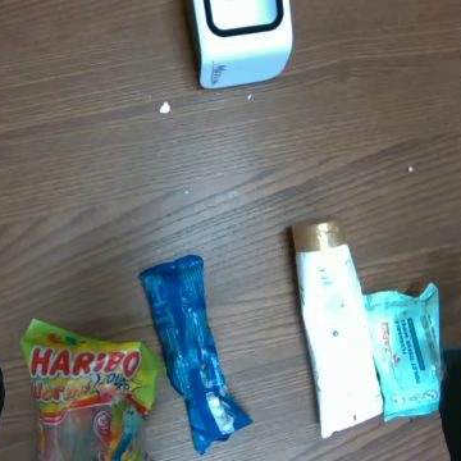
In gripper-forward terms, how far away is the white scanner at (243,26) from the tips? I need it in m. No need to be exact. Approximately 0.35 m
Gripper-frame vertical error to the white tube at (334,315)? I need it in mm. 175 mm down
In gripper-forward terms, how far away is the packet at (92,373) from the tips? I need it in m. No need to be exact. Approximately 0.20 m
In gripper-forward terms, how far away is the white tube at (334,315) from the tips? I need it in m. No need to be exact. Approximately 0.25 m
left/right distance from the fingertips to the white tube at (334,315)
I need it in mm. 114 mm to the right
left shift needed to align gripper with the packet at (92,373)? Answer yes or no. Yes
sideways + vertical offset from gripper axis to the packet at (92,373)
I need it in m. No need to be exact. 0.11 m to the left; 0.19 m down
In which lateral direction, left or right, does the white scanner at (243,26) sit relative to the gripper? Right
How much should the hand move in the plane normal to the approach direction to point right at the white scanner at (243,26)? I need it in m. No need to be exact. 0.03 m to the right; 0.07 m up
